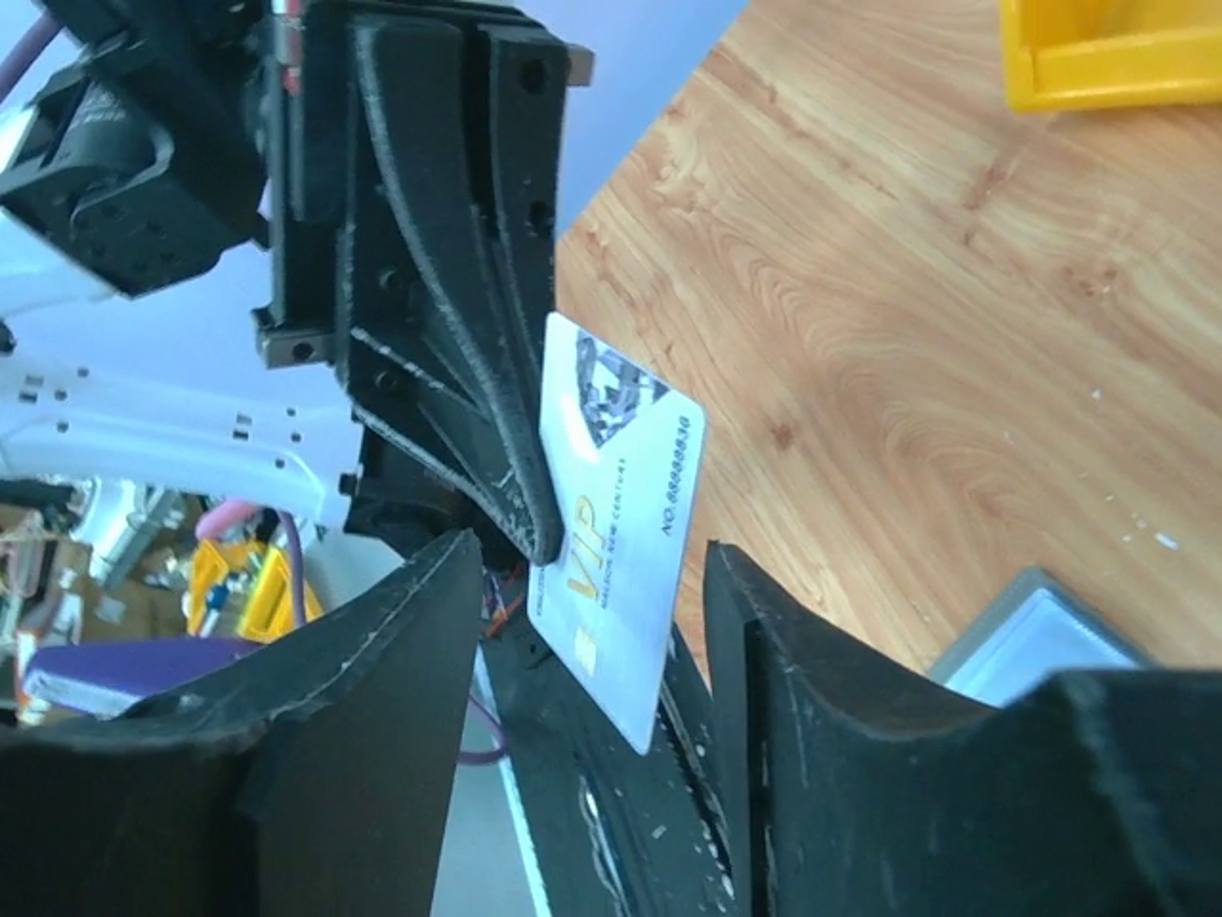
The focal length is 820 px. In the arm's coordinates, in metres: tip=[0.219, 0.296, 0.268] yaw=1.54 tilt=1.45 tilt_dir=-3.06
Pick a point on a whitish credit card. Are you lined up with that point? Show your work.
Whitish credit card: at (621, 425)
Going straight down, the gripper lands at: (650, 577)
Error right in the picture ≈ 0.004 m
Error up in the picture ≈ 0.028 m
Picture right, in the arm's axes = (cos(yaw), sin(yaw)) = (cos(1.54), sin(1.54)) = (0.031, 1.000)
Picture up, in the arm's axes = (-sin(yaw), cos(yaw)) = (-1.000, 0.031)
Move = error right × picture right + error up × picture up = 0.004 × (0.031, 1.000) + 0.028 × (-1.000, 0.031) = (-0.028, 0.005) m
Goal = tip + move = (0.219, 0.296) + (-0.028, 0.005) = (0.191, 0.301) m
Distance to move = √((-0.028)² + 0.005²) = 0.028 m
Lined up (within 0.02 m)? 0.028 ≥ 0.02, so no
